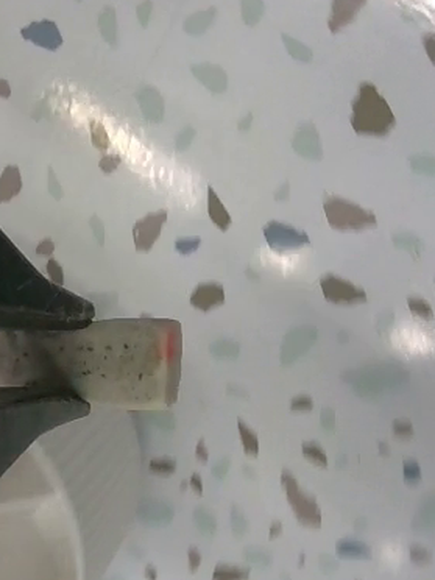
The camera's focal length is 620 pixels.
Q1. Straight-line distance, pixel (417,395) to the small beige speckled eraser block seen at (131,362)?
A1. Approximately 6.8 inches

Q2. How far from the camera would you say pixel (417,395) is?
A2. Approximately 10.4 inches

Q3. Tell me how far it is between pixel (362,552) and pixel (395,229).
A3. Approximately 5.9 inches

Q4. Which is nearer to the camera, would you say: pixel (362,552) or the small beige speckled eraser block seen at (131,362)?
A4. The small beige speckled eraser block seen at (131,362)

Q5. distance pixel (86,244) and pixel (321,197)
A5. Approximately 4.2 inches

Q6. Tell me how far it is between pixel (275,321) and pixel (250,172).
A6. Approximately 2.5 inches

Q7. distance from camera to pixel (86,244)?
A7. Approximately 11.1 inches

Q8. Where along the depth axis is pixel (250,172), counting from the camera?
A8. Approximately 10.3 inches

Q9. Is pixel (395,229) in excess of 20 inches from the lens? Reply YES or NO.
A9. NO

